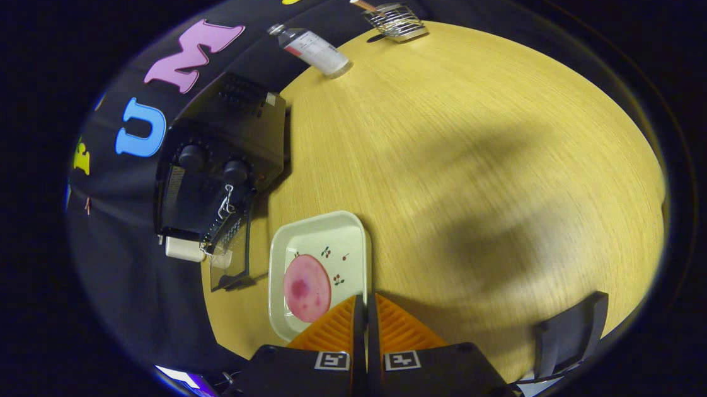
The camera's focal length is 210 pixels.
Q1. i need the depth for point (375, 246)
Round it. Answer in a sentence.
A1. I'd say 7 inches.

Q2. Work out which of point (278, 318) and the black toaster oven at (218, 170) is closer to the camera. Answer in a sentence.
A2. Point (278, 318) is closer.

Q3. Say which is nearer to the lens: the white square plate at (346, 241) or the wooden table at (460, 170). Answer in a sentence.
A3. The wooden table is closer to the camera.

Q4. In this picture, how far from the camera is point (339, 116)? Round it. Tell me briefly.
A4. 11 inches, roughly.

Q5. quick q: point (477, 335) under 7 inches from the cam? Write 1 for yes and 0 for no.
A5. 1

Q6. Guess how far point (420, 282) is from the lens. Round it. Answer in a sentence.
A6. It's 5 inches away.

Q7. Depth estimate for point (375, 201), please. Round it. Tell me briefly.
A7. Approximately 7 inches.

Q8. At what distance from the camera does point (540, 194) appear? Round it. Tell me briefly.
A8. About 4 inches from the camera.

